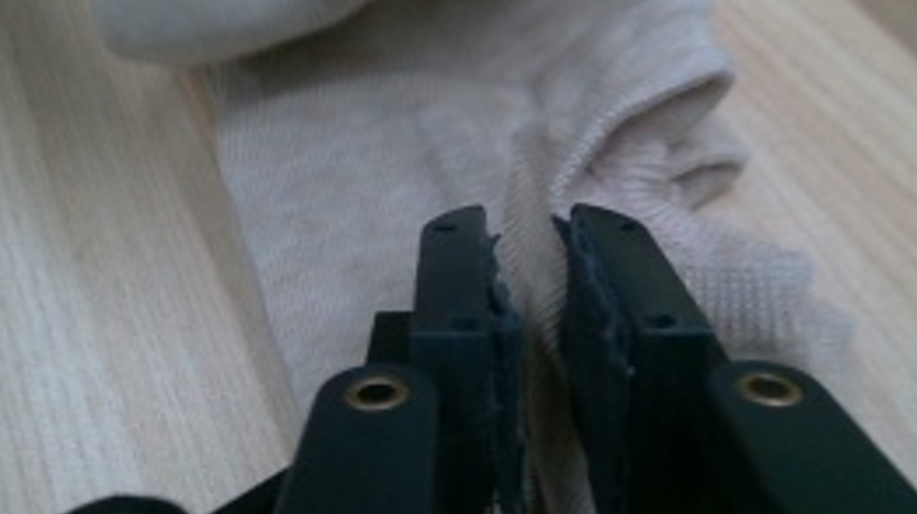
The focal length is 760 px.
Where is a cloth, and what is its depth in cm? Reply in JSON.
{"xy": [442, 22], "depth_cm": 12.9}
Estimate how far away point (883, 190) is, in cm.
13.6
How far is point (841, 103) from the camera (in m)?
0.14
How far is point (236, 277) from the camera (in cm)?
11.8
